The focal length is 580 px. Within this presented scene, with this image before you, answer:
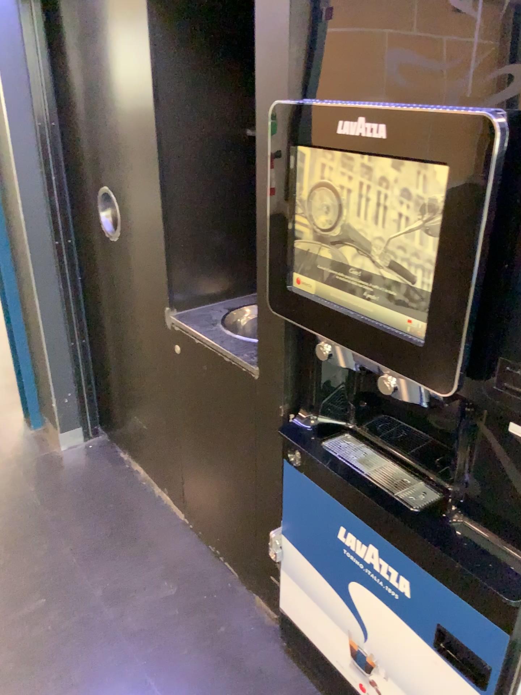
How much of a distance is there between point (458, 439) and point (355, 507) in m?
0.33

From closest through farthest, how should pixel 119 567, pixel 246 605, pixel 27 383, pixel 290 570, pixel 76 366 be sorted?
pixel 290 570 < pixel 246 605 < pixel 119 567 < pixel 76 366 < pixel 27 383

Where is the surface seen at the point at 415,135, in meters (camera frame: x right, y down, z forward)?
(0.22, -0.29, 0.83)

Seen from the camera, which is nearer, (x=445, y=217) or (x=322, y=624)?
(x=445, y=217)

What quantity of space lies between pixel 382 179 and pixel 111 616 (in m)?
1.58

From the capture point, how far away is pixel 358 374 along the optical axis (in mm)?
1187

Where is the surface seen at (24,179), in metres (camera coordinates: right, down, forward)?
(-0.89, -0.61, 2.18)

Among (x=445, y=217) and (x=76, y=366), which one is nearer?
(x=445, y=217)

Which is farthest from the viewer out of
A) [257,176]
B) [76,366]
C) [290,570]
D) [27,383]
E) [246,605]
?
[27,383]

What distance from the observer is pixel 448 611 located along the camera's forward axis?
3.63ft

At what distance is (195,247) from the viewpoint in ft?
6.11

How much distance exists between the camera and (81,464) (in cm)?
254

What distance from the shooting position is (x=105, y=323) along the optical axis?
2.42 metres

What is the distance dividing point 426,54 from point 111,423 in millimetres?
2222

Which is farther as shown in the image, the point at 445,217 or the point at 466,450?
the point at 466,450

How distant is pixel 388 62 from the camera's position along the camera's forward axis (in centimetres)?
88

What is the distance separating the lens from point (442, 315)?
0.88 metres

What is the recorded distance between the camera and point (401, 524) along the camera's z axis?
1.12 m

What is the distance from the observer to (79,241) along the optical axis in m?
2.38

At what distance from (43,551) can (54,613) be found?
289mm

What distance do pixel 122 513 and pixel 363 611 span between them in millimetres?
1200

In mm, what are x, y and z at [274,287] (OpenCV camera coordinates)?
(33, -117, 1294)

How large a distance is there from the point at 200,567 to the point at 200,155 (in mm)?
1377
